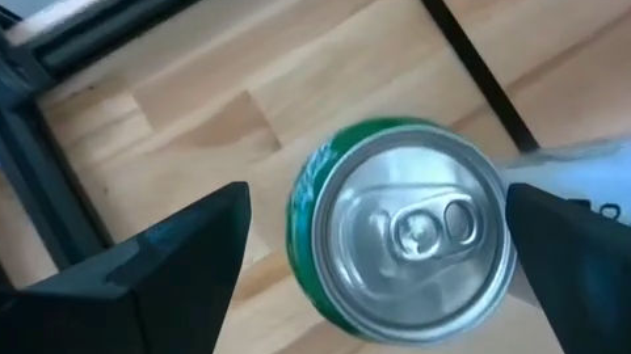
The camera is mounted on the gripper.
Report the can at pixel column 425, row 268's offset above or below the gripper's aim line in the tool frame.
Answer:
It's 1.6 cm down.
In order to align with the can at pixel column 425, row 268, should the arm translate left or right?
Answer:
The answer is right.
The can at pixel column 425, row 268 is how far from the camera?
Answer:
Somewhere near 10.9 cm.
